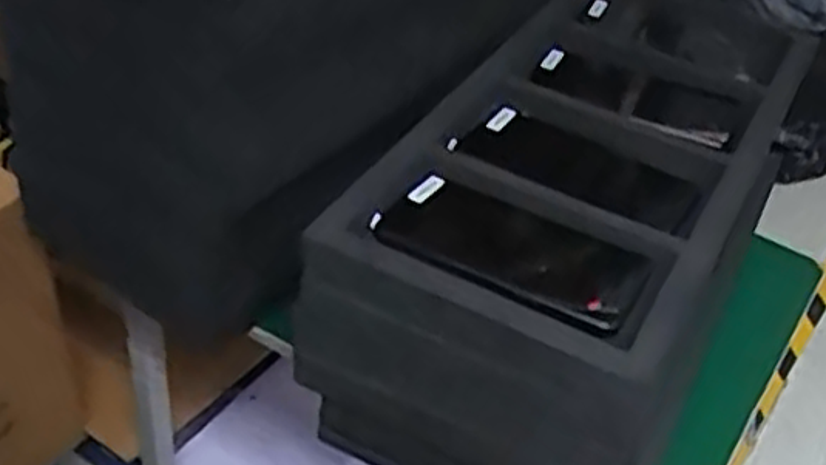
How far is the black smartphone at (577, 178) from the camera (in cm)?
68.0
